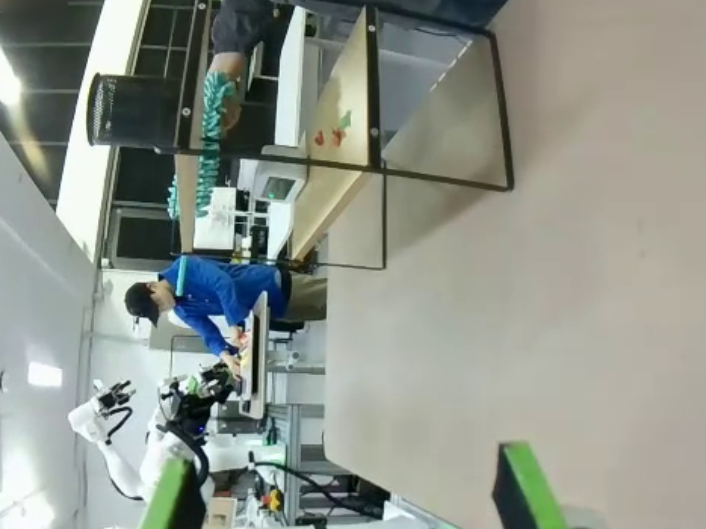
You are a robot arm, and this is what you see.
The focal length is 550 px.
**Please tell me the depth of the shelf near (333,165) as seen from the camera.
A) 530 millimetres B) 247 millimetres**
A)

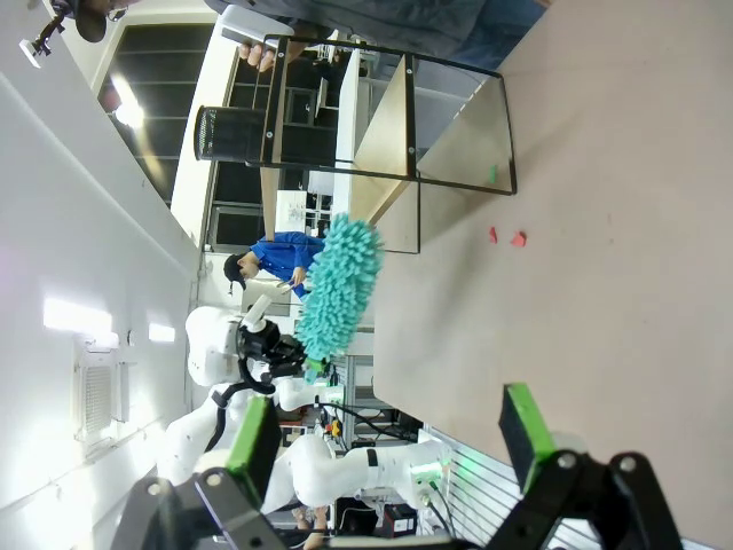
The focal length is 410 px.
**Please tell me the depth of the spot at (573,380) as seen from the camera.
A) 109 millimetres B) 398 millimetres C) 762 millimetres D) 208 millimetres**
B)

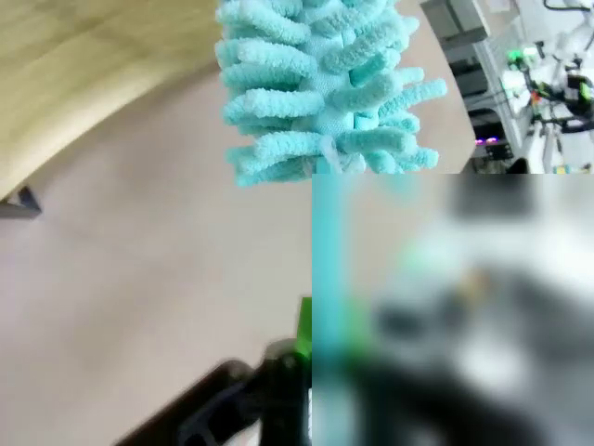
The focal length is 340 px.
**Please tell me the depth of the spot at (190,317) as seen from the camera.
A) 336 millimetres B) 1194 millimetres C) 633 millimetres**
A)

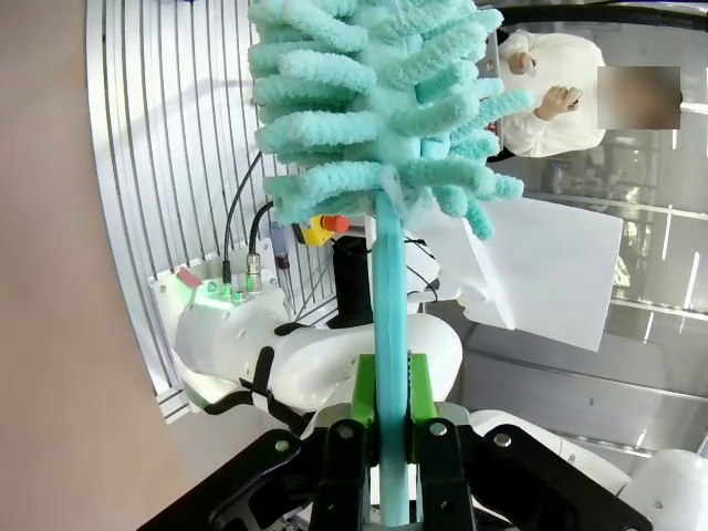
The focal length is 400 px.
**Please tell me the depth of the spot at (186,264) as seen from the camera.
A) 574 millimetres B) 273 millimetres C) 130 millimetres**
A)

